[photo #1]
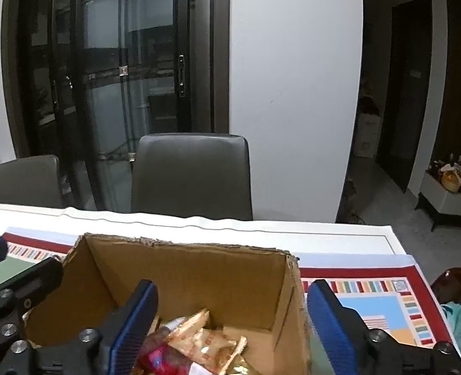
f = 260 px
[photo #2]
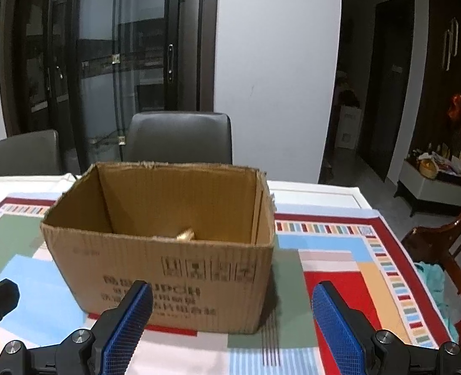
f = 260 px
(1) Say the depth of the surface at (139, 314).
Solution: 0.3 ft
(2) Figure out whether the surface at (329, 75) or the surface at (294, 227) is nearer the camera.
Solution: The surface at (294, 227)
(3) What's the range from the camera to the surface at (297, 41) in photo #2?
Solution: 3.5 ft
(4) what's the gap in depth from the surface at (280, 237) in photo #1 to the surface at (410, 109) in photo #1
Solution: 5.5 ft
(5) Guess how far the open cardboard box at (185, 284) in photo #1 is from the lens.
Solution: 0.9 ft
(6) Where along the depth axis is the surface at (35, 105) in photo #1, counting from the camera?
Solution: 4.9 ft
